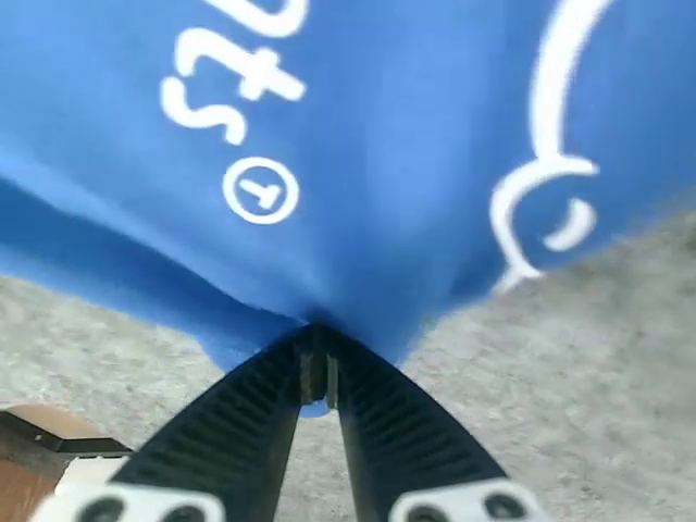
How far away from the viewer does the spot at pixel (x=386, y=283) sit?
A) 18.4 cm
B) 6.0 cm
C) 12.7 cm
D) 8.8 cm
C) 12.7 cm
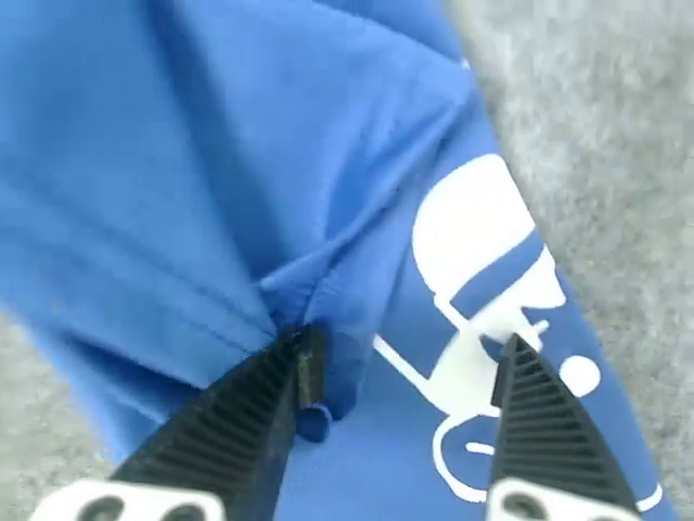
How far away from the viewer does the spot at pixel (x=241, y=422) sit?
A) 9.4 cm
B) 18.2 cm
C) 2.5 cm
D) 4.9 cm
A) 9.4 cm
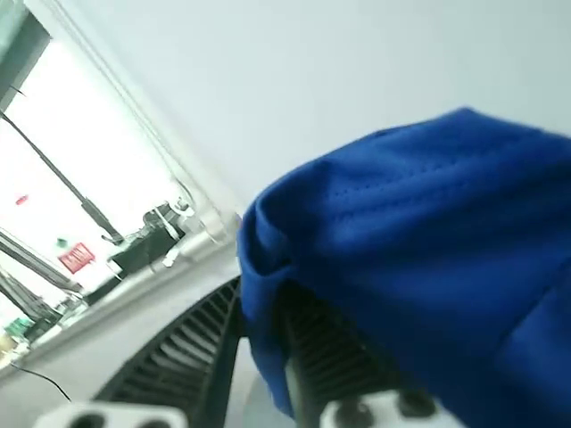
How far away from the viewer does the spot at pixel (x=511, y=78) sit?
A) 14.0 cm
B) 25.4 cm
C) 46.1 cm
C) 46.1 cm
